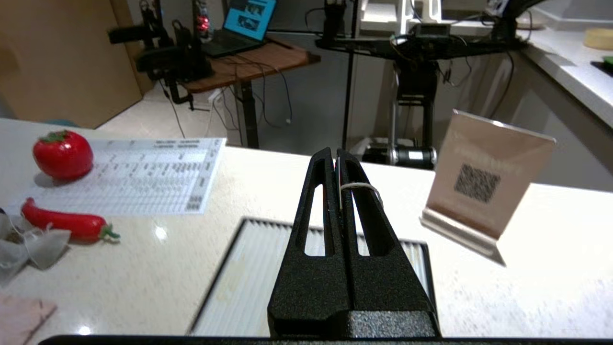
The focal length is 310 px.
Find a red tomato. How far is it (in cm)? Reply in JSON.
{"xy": [63, 155], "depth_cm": 47.4}
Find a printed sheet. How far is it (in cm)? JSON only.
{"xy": [144, 177], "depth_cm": 50.8}
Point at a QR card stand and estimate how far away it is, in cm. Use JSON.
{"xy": [484, 184], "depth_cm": 37.5}
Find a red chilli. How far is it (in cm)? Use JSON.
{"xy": [64, 224], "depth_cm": 39.1}
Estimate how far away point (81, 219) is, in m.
0.395
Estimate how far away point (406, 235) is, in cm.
41.3
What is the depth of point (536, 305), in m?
0.335
